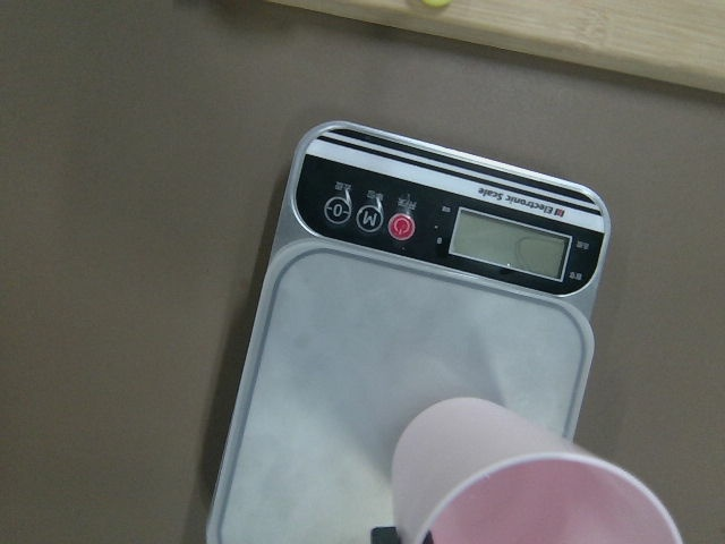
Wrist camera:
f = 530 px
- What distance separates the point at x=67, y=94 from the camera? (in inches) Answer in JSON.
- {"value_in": 9.4}
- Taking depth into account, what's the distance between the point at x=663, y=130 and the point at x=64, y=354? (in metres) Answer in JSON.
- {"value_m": 0.310}
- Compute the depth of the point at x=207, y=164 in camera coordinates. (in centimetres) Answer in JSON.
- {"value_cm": 24.6}
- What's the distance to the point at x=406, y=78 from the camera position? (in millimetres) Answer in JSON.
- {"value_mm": 252}
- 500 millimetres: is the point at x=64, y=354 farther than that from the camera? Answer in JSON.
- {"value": false}
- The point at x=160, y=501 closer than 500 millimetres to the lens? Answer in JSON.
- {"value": true}
